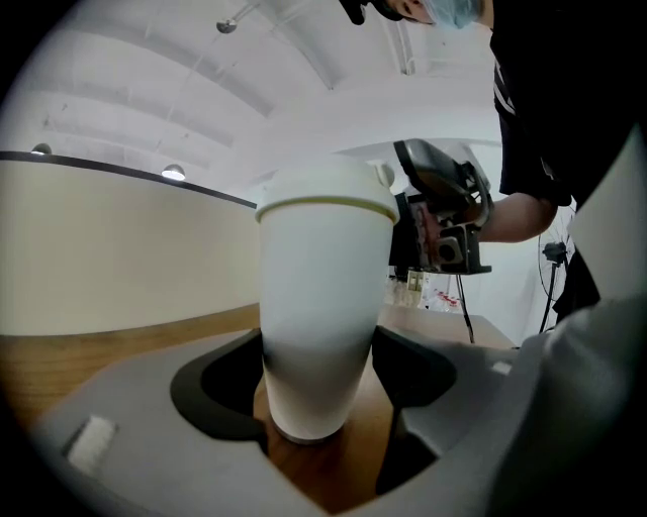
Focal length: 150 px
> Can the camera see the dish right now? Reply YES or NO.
NO
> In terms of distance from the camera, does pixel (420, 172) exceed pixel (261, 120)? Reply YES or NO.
NO
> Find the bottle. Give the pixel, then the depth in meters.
(318, 304), 0.06 m
